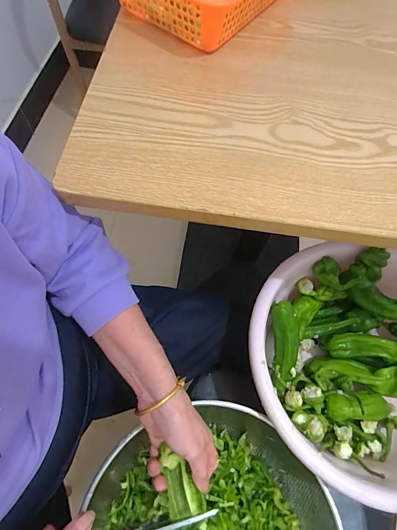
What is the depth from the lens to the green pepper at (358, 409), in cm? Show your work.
Edges: (325, 407), (391, 406)
Physical span across the line of sight ≈ 9.4 cm
Span in the image = √((391 - 325)² + (407 - 406)²) = 66 px
Focal length ≈ 320 px
Depth = focal length · physical span / span in the image = 320 · 9.4 / 66 = 45.6 cm
